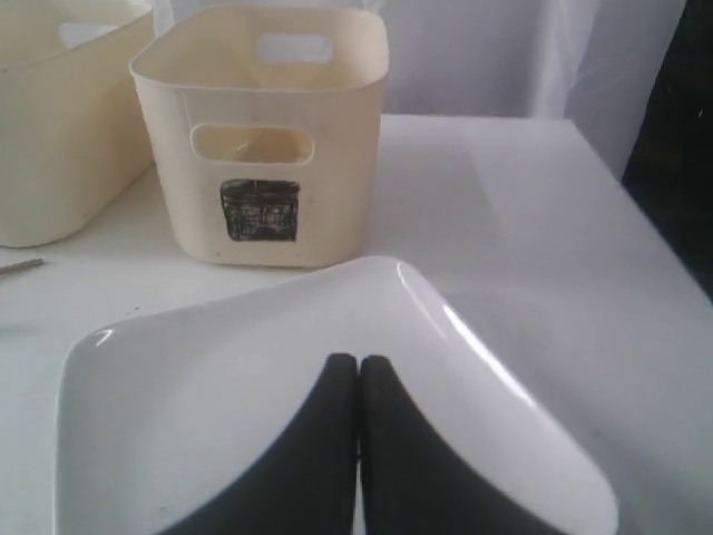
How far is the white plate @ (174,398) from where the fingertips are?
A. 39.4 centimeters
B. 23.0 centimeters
B.
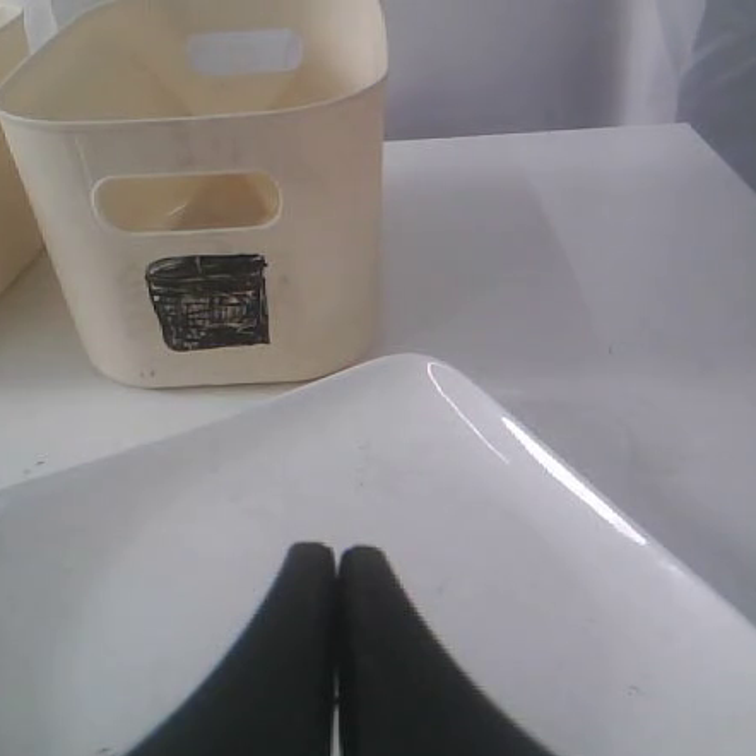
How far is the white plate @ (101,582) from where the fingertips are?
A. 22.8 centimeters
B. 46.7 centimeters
A.
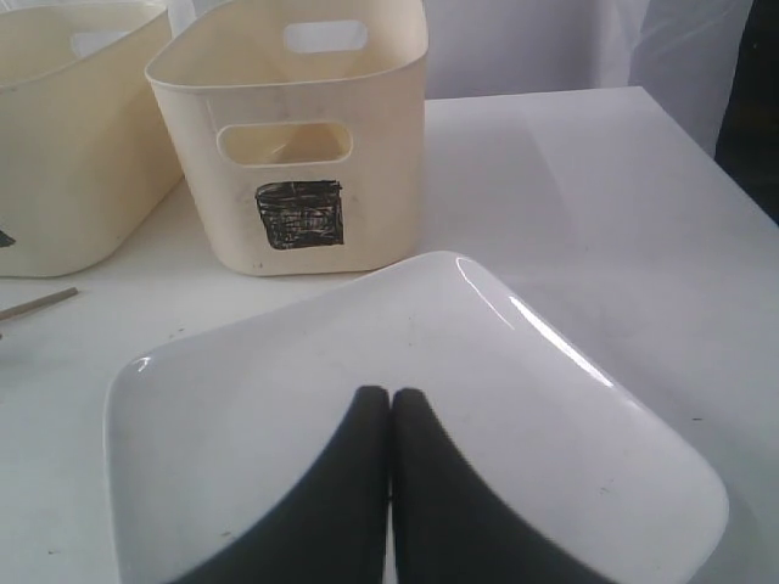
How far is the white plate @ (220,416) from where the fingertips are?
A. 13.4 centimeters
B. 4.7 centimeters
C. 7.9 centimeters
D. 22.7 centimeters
D.
